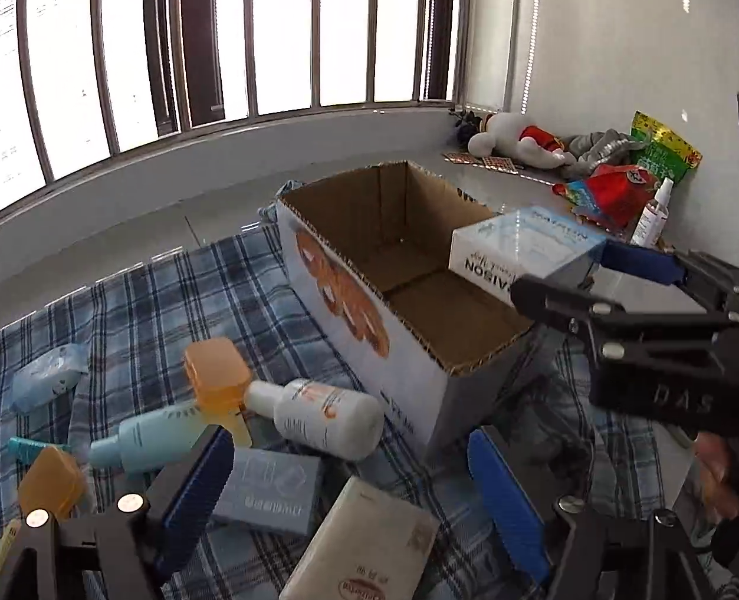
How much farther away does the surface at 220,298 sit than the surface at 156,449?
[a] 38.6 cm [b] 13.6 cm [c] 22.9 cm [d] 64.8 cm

b

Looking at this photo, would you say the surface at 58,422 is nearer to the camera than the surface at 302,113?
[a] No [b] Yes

b

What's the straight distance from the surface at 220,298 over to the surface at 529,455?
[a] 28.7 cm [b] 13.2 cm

a

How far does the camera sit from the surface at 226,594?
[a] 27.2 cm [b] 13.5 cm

b

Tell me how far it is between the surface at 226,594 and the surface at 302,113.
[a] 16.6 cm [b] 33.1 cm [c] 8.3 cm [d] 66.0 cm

d

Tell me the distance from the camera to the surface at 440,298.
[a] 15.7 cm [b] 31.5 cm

b

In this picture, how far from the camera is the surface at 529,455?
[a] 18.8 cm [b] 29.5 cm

a

